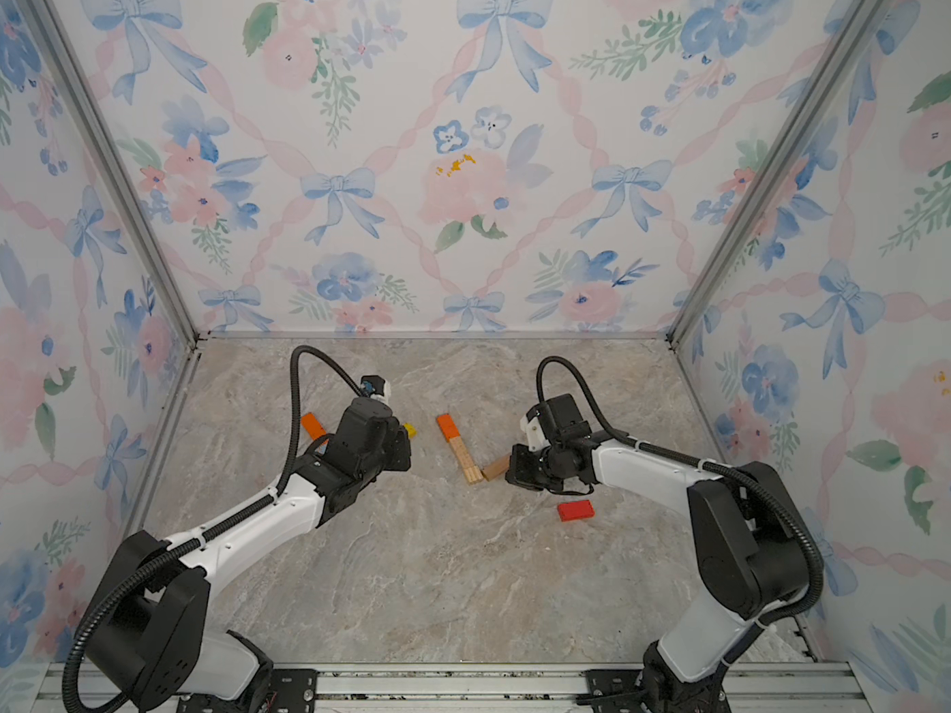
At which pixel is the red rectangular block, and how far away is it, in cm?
(577, 510), 94.9 cm
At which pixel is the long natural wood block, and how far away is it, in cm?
(468, 463), 100.3 cm
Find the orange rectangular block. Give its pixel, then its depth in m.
(450, 429), 1.059 m
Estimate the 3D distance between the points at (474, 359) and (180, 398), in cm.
67.5
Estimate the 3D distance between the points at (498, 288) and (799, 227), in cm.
55.5
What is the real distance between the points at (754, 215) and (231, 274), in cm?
107.8
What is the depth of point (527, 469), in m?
0.864
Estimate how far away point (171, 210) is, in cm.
101.6
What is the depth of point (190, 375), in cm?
118.3
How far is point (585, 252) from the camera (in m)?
1.105
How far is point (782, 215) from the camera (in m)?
0.936
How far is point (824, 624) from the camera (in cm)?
84.1
